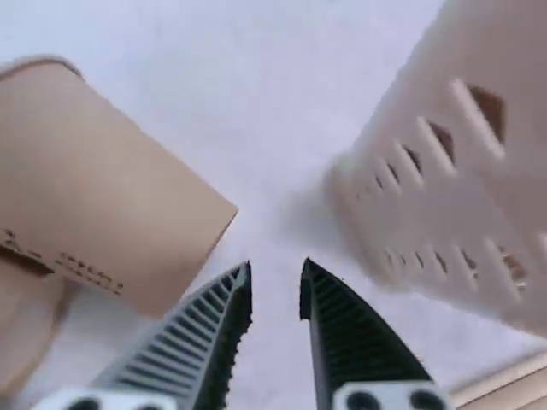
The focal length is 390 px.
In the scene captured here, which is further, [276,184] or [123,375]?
[276,184]

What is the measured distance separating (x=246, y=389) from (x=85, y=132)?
0.13 meters

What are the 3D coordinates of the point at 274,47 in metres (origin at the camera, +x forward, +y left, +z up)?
(0.182, -0.005, 0.072)

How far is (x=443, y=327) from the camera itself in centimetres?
17.6

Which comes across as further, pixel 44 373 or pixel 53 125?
pixel 44 373

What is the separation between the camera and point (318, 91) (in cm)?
18.1

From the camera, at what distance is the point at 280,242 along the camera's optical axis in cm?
17.7

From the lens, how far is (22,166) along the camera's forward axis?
0.12 metres

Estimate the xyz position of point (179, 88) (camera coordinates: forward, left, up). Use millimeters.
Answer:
(181, 39, 52)

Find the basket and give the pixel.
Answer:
[444, 171]

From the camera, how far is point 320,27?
182 mm

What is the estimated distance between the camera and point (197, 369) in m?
0.09

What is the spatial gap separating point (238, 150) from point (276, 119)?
0.075 feet

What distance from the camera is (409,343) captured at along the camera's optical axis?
6.88 inches

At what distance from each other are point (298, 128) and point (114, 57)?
0.09m

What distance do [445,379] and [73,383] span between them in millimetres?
167

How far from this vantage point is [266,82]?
18.1 centimetres

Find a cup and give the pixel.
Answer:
[94,213]
